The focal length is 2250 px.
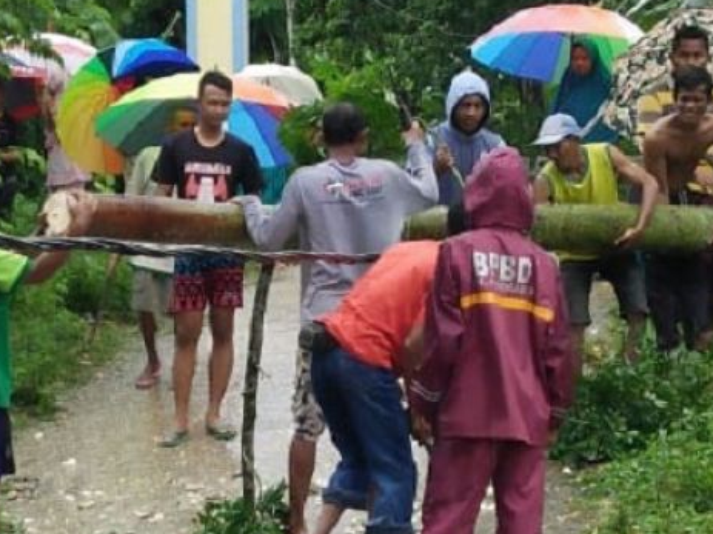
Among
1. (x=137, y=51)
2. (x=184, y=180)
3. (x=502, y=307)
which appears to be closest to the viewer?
(x=502, y=307)

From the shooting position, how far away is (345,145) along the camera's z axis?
29.0ft

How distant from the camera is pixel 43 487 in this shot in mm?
10824

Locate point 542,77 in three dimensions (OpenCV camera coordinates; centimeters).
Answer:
(122, -124, 1484)

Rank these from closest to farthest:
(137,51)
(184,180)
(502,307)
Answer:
(502,307)
(184,180)
(137,51)

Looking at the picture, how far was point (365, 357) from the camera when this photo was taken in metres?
8.12

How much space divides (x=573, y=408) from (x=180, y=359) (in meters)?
1.94

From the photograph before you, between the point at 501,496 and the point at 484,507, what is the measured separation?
2055mm

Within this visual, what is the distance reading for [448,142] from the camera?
10866mm

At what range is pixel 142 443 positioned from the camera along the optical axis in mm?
11373

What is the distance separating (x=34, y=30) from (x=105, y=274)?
5.73ft

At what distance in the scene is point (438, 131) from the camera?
10969 millimetres

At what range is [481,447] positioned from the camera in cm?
790

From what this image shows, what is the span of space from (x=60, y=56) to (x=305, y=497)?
6.73 meters

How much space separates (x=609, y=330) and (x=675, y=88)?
2638 millimetres

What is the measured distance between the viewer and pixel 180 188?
1067cm

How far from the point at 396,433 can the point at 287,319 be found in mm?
6420

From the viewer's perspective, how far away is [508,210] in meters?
7.98

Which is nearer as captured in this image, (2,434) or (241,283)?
(2,434)

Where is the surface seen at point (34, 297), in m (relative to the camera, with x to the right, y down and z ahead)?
(-2.06, 0.20, 14.40)

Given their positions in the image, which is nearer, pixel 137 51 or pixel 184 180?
pixel 184 180

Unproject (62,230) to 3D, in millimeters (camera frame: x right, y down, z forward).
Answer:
(-999, -125, 7634)
